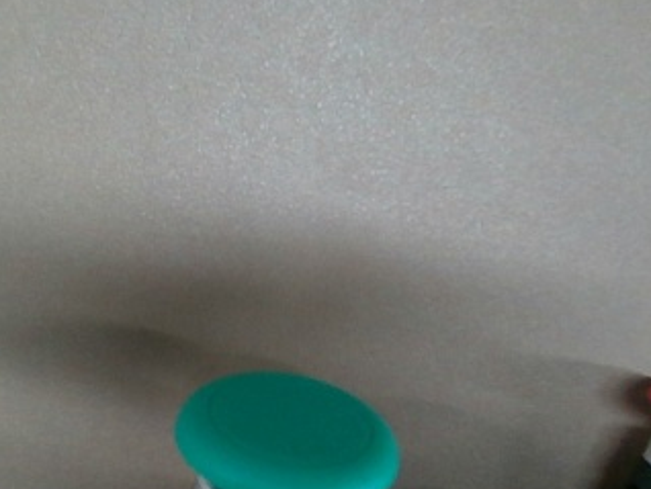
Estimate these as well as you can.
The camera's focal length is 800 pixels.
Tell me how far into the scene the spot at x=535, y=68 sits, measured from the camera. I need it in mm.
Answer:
175
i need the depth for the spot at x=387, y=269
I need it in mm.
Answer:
176
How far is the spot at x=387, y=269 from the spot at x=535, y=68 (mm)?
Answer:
53
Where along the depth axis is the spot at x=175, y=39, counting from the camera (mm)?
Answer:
172
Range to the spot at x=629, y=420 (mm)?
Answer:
181
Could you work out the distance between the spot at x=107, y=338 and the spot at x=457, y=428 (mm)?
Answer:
82
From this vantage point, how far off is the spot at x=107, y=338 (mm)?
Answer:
175
